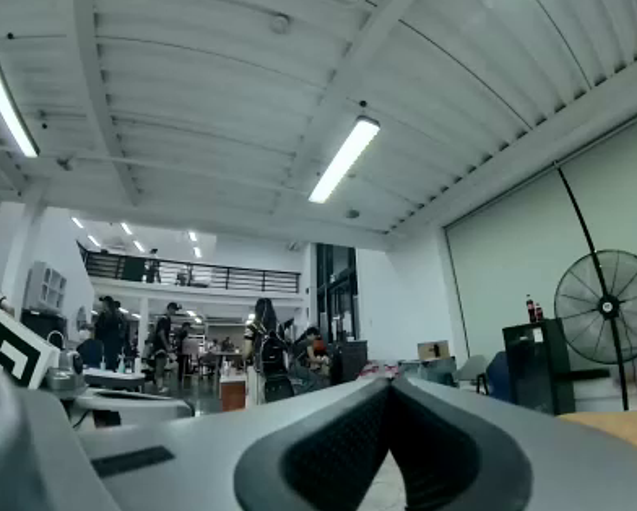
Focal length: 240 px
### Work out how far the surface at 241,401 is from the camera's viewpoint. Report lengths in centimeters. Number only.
236.1

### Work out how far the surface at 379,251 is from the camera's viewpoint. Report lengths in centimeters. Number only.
445.8

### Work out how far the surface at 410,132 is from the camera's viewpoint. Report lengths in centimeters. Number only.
210.6

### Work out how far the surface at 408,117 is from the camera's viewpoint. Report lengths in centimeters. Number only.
194.5

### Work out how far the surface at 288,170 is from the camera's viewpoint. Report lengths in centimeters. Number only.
270.4

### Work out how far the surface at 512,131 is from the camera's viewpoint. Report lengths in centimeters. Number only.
183.4

